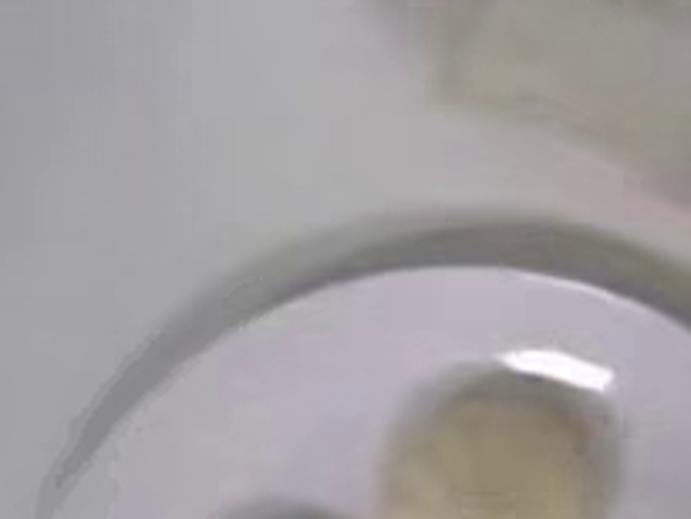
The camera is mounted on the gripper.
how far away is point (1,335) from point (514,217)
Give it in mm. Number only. 188
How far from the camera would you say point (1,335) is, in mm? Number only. 435
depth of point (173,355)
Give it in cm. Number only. 43.0
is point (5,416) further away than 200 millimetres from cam Yes
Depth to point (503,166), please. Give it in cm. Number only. 42.9
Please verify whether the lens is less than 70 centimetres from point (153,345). Yes
